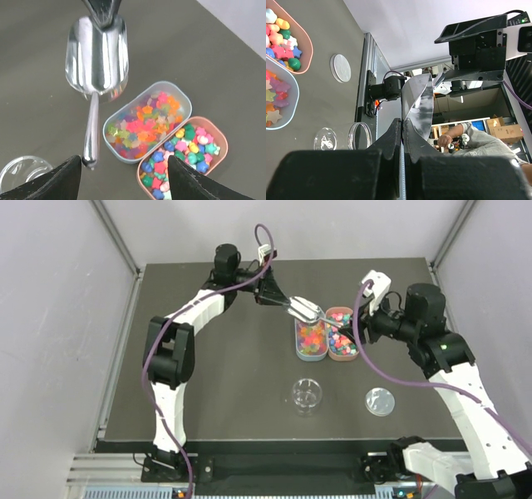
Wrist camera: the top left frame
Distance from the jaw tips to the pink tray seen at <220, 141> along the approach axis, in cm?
About 18.1 cm along the axis.
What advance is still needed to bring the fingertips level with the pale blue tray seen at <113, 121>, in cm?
Still 21.6 cm.
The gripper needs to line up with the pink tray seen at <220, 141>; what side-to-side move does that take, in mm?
Should be 188 mm right.
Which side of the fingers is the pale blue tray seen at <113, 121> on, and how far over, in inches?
1.1 in left to line up with the pale blue tray seen at <113, 121>.
